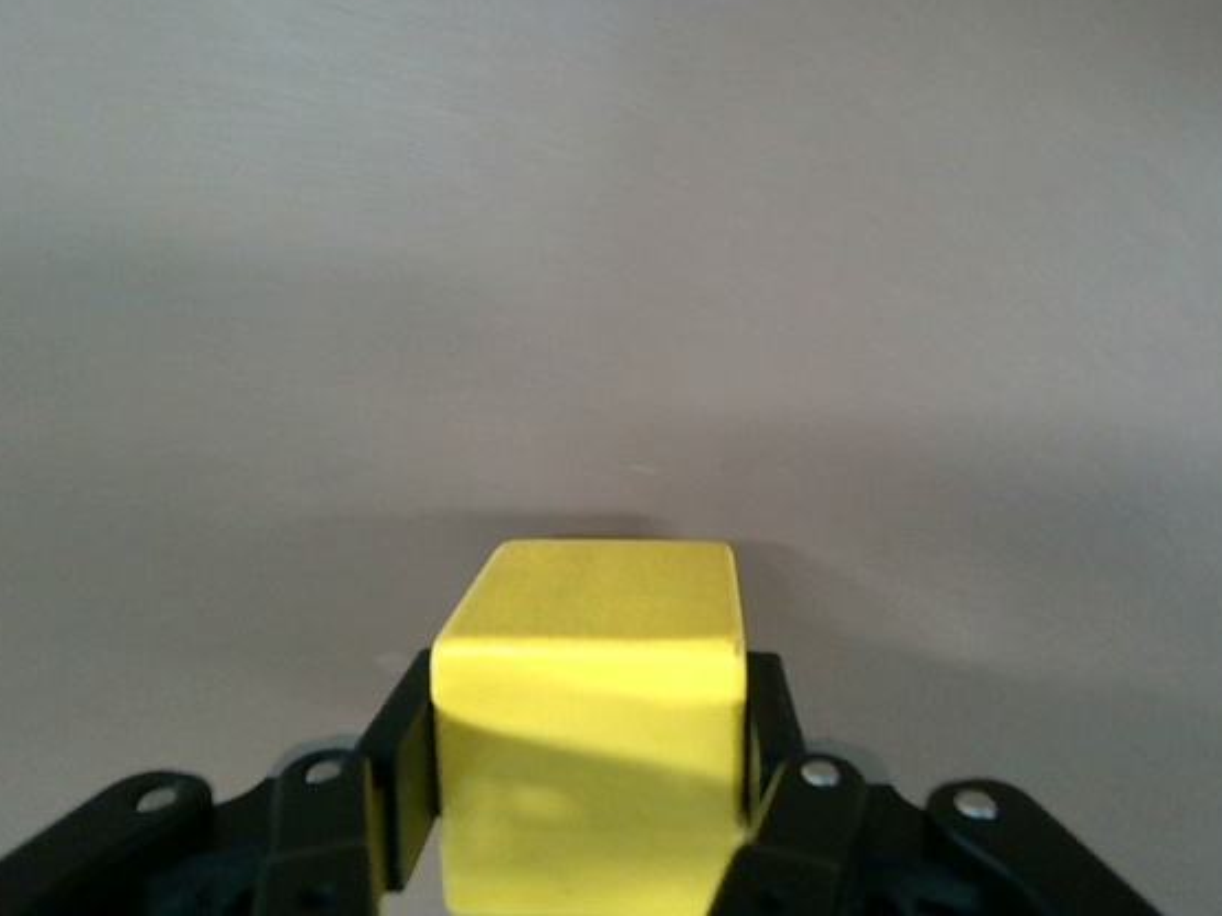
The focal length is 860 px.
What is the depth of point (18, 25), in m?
0.197
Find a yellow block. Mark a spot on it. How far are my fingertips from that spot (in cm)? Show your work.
Where the fingertips would meet: pixel (603, 701), depth ≈ 16.4 cm
Yellow block: pixel (588, 683), depth ≈ 13.4 cm
Ahead = object depth - fingertip depth = 13.4 - 16.4 = -3.0 cm
Right of the fingertips ≈ 0.0 cm
Down from the fingertips ≈ -1.4 cm
Total distance = √(ahead² + right² + down²) = √((-3.0)² + 0.0² + (-1.4)²) = 3.3 cm
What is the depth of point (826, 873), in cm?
8.9
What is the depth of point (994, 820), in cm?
10.3
